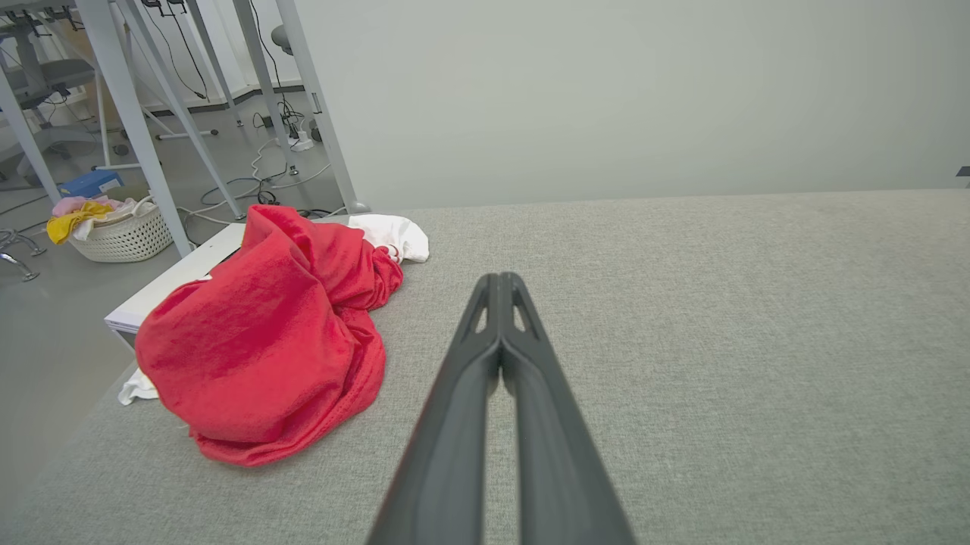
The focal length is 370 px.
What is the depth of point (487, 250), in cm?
37.4
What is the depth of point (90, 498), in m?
0.218
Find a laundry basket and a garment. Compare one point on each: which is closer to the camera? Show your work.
Laundry basket: pixel (121, 231), depth ≈ 103.0 cm
Garment: pixel (265, 341), depth ≈ 22.4 cm
Comparison: 22.4 < 103.0
Closer to the camera: garment
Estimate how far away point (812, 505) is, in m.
0.182
